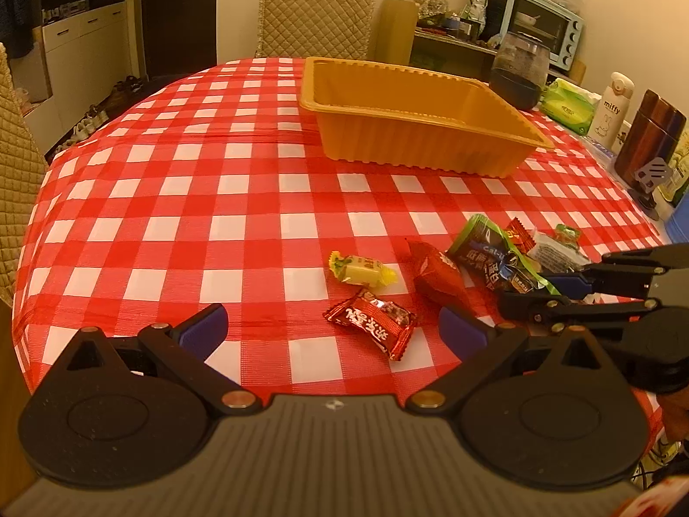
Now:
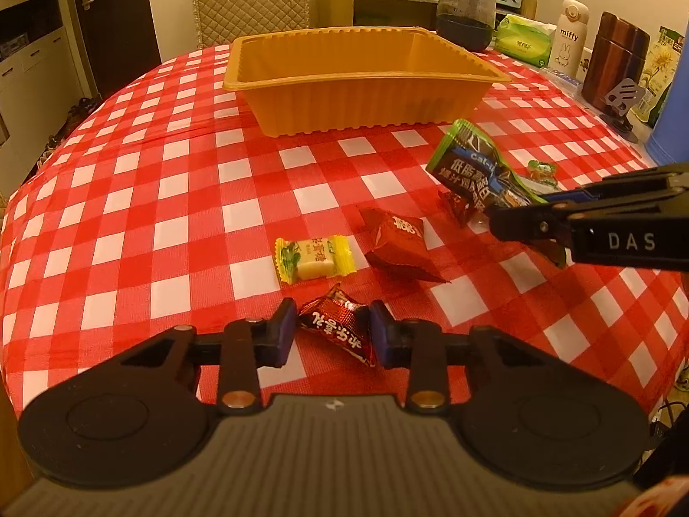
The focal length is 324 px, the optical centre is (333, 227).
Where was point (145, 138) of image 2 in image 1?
[208, 132]
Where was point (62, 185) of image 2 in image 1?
[117, 157]
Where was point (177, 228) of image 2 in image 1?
[234, 225]
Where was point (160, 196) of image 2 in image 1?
[220, 191]
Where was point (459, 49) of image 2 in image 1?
[511, 108]
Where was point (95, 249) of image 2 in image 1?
[147, 226]
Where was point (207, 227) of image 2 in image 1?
[264, 230]
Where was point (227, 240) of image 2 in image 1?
[283, 246]
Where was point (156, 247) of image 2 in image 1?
[212, 238]
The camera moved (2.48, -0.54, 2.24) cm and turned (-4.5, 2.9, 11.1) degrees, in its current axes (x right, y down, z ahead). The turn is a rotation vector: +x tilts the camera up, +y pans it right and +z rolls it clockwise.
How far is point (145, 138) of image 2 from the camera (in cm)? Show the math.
Match in image 1: (208, 132)
Lens distortion: too large to triangulate
Depth ~ 30.2 cm
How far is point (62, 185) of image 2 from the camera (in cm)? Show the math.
Match in image 1: (117, 157)
Lens distortion: too large to triangulate
Depth ~ 25.2 cm
